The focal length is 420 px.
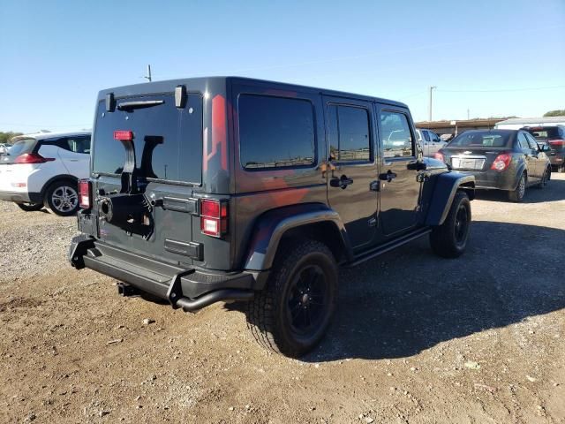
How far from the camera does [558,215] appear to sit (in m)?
8.39

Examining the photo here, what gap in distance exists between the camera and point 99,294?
4.34m

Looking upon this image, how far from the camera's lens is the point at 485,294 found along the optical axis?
4.38 meters

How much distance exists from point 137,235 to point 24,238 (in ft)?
14.6

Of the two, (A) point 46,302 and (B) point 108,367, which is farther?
(A) point 46,302

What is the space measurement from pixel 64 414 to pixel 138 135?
1.95 meters

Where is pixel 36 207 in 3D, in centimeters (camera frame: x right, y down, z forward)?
(-550, -11, 930)

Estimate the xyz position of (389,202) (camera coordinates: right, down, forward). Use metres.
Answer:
(1.13, -0.10, 4.38)

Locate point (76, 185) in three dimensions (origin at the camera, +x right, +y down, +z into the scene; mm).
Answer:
(-4286, -542, 8648)

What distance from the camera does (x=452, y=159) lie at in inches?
384

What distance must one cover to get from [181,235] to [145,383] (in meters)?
1.04

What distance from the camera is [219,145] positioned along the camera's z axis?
8.86ft

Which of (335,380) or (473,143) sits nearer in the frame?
(335,380)

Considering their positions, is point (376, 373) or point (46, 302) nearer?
point (376, 373)

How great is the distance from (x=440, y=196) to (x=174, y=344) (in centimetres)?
364

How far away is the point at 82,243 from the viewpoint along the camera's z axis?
11.8 feet

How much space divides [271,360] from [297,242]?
0.92 m

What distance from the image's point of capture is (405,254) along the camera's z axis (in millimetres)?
5781

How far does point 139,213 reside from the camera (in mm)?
3125

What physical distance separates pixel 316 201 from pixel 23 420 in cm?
242

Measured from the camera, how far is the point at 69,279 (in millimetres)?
4742

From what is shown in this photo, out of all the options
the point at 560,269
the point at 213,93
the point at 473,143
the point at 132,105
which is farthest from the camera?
the point at 473,143

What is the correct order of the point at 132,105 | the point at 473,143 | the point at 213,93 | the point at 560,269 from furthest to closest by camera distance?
the point at 473,143
the point at 560,269
the point at 132,105
the point at 213,93
